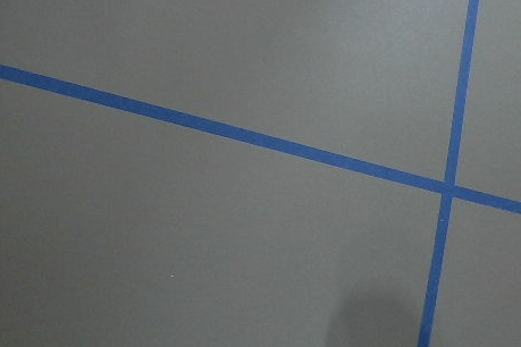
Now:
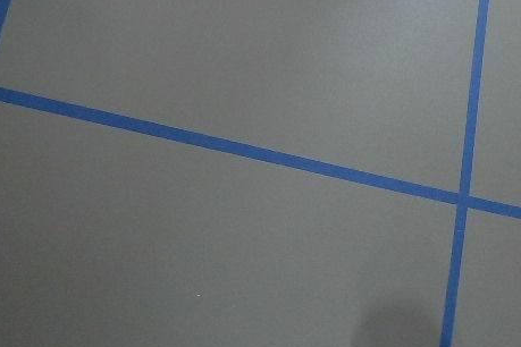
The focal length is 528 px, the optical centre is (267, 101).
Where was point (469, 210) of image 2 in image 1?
[454, 199]
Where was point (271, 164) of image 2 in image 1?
[252, 146]
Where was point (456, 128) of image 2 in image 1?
[443, 116]
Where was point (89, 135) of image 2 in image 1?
[65, 109]
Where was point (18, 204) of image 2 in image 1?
out of view
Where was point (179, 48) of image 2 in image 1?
[161, 24]
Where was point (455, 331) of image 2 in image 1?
[436, 323]
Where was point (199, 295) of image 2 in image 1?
[172, 276]
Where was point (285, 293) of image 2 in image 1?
[262, 277]
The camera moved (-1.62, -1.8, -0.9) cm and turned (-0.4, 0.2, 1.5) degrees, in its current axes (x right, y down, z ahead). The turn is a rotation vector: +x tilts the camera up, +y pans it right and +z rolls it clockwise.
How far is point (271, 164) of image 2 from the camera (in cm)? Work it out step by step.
Same point in image 1: (252, 146)
Lens distortion: small
Corrected for the turn = (252, 146) rotated by (0.4, -0.2, -1.5) degrees = (251, 143)
Disparity in y = 143 − 164 = -21 px
Pixels from centre = 143 − 101 = 42 px
Depth = (focal length × move down − pixels from centre × move ahead) ÷ disparity = (528 × (-1.8) − 42 × (-0.9)) ÷ (-21) = (-950.4 − (-37.8)) ÷ (-21) = -912.6 ÷ (-21) = 43.5 cm
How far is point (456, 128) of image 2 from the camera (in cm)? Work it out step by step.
Same point in image 1: (443, 116)
Lens distortion: small
Corrected for the turn = (443, 116) rotated by (0.4, -0.2, -1.5) degrees = (441, 108)
Disparity in y = 108 − 128 = -20 px
Pixels from centre = 108 − 101 = 7 px
Depth = (focal length × move down − pixels from centre × move ahead) ÷ disparity = (528 × (-1.8) − 7 × (-0.9)) ÷ (-20) = (-950.4 − (-6.3)) ÷ (-20) = -944.1 ÷ (-20) = 47.2 cm
